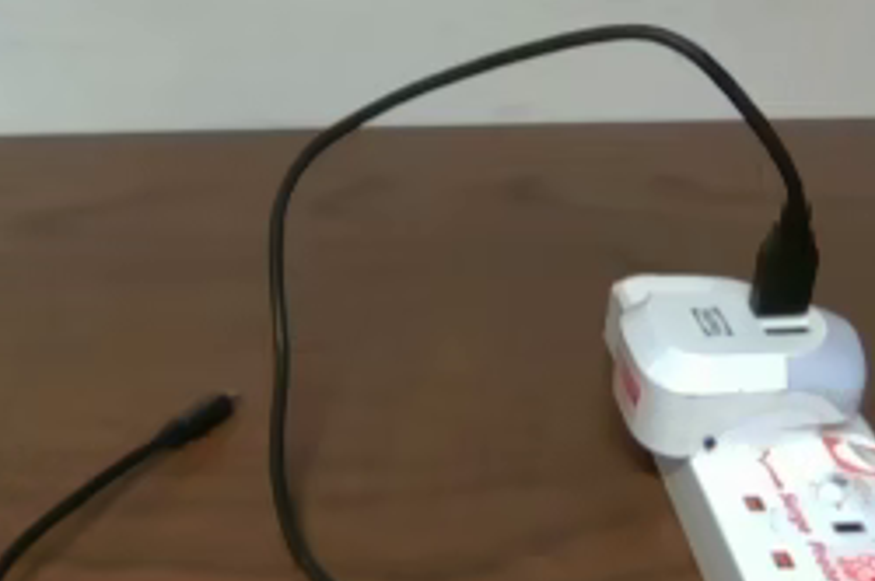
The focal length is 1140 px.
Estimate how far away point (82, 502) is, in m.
0.37
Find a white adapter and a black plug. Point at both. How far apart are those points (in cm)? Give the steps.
White adapter: pixel (820, 547), depth ~ 30.7 cm
Black plug: pixel (789, 250), depth ~ 33.4 cm
Difference across the image ~ 8.1 cm
Depth difference = 33.4 - 30.7 = 2.7 cm
Straight-line distance = sqrt(difference across the image**2 + depth difference**2) = sqrt(8.1**2 + 2.7**2) = 8.5 cm
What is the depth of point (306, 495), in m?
0.37
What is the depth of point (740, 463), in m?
0.33
